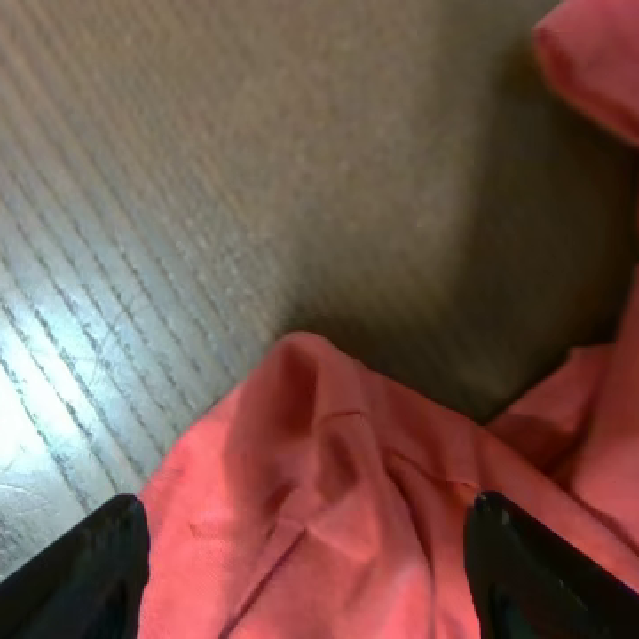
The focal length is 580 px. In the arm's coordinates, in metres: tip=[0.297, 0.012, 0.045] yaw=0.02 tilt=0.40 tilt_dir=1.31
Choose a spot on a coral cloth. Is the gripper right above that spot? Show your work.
Coral cloth: pixel (309, 494)
Spot straight below the gripper: (285, 458)
Error right in the picture ≈ 0.005 m
Error up in the picture ≈ -0.006 m
Picture right, in the arm's axes = (cos(yaw), sin(yaw)) = (cos(0.02), sin(0.02)) = (1.000, 0.020)
Picture up, in the arm's axes = (-sin(yaw), cos(yaw)) = (-0.020, 1.000)
Move = error right × picture right + error up × picture up = 0.005 × (1.000, 0.020) + (-0.006) × (-0.020, 1.000) = (0.005, -0.006) m
New position = tip + move = (0.297, 0.012) + (0.005, -0.006) = (0.302, 0.006) m
Length of the move = √(0.005² + (-0.006)²) = 0.008 m
Lined up (within 0.02 m)? 0.008 < 0.02, so yes
